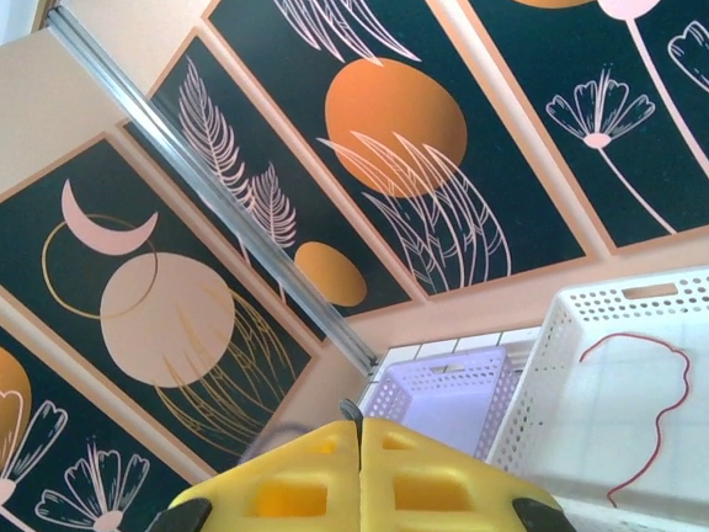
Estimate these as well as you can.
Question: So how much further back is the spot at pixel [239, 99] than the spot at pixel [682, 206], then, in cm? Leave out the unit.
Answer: 21.8

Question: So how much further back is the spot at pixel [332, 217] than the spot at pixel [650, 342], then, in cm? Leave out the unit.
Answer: 25.0

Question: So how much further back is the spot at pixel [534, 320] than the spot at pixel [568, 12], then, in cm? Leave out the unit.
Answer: 32.3

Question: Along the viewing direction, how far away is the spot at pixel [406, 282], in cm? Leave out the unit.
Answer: 94.1

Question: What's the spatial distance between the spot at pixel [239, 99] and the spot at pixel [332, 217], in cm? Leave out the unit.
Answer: 26.4

